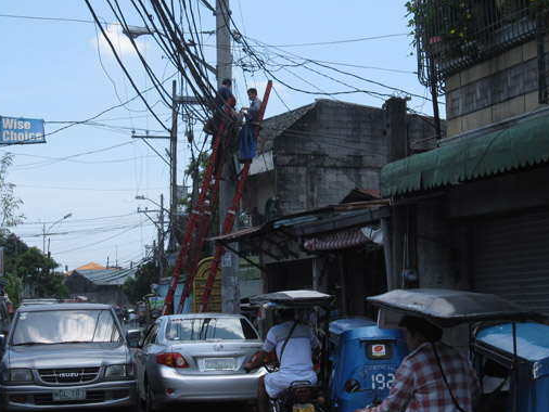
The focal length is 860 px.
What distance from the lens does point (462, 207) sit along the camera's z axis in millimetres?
13225

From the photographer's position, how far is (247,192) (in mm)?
32918

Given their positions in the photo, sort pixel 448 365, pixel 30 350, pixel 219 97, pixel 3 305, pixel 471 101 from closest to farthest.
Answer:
pixel 448 365 → pixel 30 350 → pixel 471 101 → pixel 219 97 → pixel 3 305

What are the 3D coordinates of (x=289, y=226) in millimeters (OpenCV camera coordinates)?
(291, 398, 17055)

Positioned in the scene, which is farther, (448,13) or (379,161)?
(379,161)

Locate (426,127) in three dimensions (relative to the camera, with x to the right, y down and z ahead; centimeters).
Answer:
(611, -315, 3431)

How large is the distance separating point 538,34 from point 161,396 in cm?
678

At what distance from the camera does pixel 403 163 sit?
1259cm

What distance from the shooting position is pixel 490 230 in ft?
43.3

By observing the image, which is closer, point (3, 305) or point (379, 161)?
point (3, 305)

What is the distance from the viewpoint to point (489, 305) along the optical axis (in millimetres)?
5129

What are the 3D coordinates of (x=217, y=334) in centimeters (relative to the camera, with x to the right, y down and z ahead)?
(-81, 183, 1227)

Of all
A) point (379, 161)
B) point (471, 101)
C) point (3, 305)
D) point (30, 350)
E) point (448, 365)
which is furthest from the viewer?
point (379, 161)

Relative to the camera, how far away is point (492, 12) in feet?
40.5

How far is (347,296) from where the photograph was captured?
1854 cm

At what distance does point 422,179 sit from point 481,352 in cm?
622

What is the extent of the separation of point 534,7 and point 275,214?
20021 mm

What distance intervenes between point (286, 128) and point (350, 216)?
16210 mm

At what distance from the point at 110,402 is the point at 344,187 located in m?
22.3

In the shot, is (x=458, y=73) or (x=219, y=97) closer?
(x=458, y=73)

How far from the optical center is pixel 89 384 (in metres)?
10.4

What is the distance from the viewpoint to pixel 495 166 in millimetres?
10234

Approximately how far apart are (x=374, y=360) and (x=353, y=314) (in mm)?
10553
